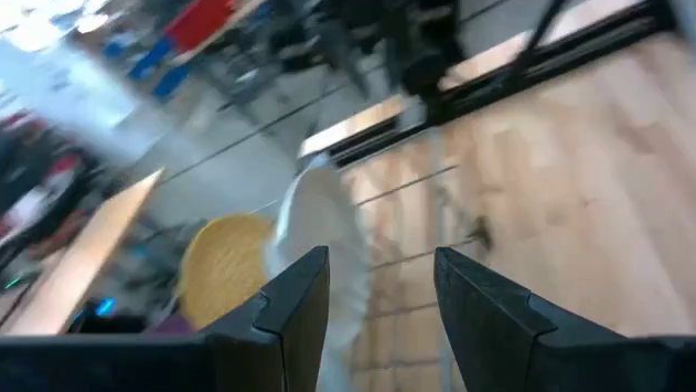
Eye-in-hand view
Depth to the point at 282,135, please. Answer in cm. ~324.7 cm.
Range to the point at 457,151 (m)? ~0.633 m.
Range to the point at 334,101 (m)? ~3.087 m.
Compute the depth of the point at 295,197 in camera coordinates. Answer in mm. ~450 mm.
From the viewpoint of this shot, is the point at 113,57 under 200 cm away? No.
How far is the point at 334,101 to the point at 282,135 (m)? ~0.568 m.
